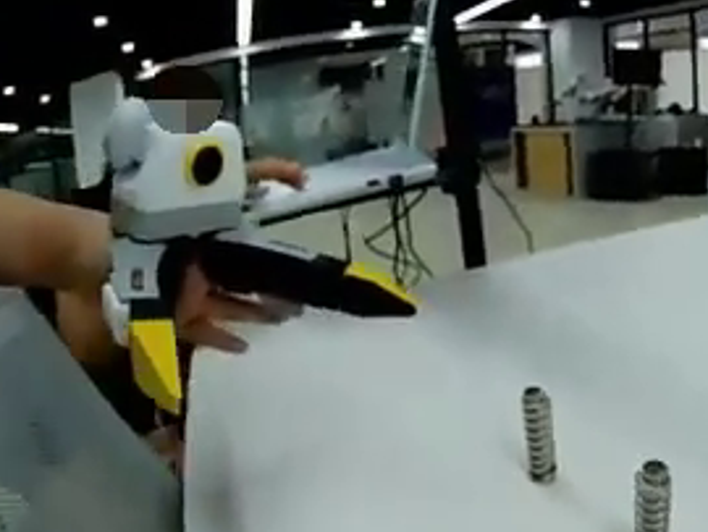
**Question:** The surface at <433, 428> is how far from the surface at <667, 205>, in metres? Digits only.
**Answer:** 4.70

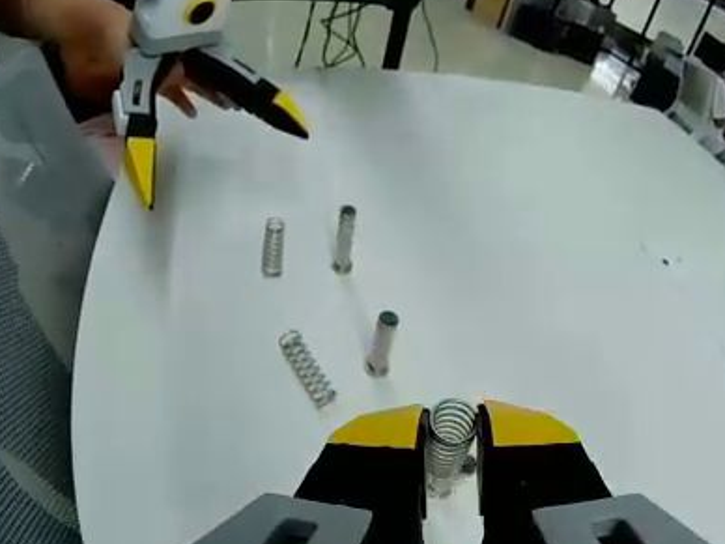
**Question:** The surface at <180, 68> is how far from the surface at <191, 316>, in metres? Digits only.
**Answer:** 0.21

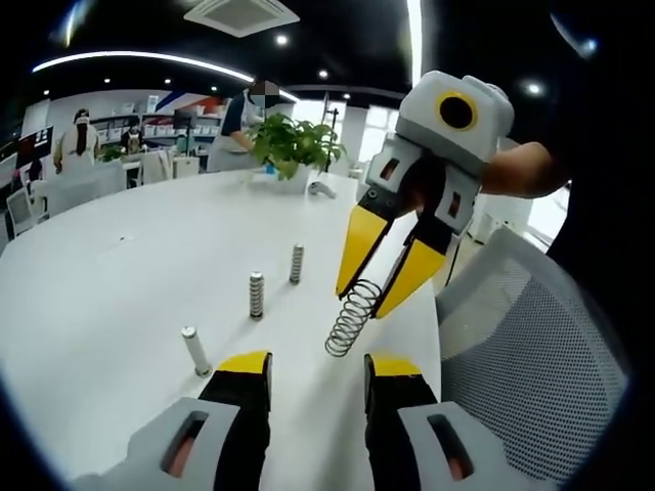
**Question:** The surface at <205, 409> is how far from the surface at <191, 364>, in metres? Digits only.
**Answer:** 0.14

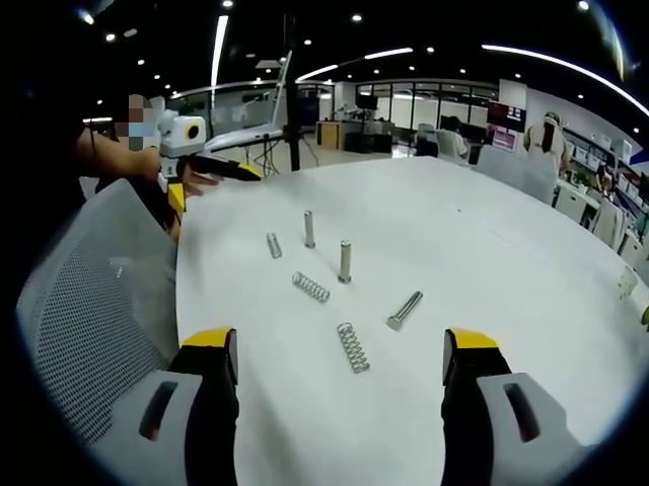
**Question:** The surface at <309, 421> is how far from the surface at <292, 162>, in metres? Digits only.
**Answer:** 0.84

